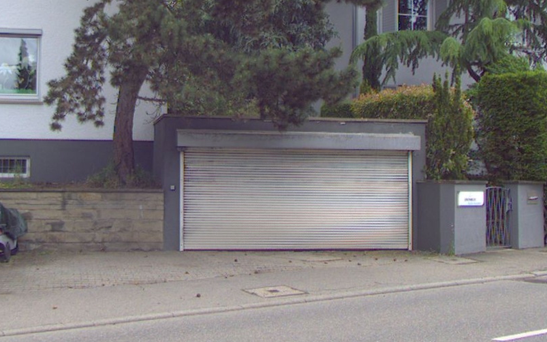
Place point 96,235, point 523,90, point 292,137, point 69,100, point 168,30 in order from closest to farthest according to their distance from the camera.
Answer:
point 168,30
point 69,100
point 96,235
point 292,137
point 523,90

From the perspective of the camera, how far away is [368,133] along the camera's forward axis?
1397 centimetres

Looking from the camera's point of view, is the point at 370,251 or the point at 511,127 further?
the point at 511,127

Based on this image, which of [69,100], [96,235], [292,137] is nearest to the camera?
[69,100]

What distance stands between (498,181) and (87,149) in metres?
8.83

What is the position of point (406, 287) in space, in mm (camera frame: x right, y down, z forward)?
(1805, 1552, 9838)

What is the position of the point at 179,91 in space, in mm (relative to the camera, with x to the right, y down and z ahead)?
(-1524, -1228, 10700)

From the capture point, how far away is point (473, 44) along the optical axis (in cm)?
1721

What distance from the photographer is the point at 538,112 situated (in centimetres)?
1538

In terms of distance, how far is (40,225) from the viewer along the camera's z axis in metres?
12.4

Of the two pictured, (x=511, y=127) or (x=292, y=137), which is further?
(x=511, y=127)

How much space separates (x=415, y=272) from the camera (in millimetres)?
10844

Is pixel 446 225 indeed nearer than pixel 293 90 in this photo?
No

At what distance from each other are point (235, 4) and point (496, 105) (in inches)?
249

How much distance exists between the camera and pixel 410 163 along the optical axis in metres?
14.5

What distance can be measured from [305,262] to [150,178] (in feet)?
12.8

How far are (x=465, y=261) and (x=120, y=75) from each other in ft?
22.1

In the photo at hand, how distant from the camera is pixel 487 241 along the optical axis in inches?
593

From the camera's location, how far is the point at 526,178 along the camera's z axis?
15.4m

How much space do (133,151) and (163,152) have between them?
6.20ft

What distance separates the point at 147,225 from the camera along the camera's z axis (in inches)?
510

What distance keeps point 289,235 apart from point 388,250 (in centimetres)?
192

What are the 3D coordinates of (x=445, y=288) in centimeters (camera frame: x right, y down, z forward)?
(230, 154, 974)
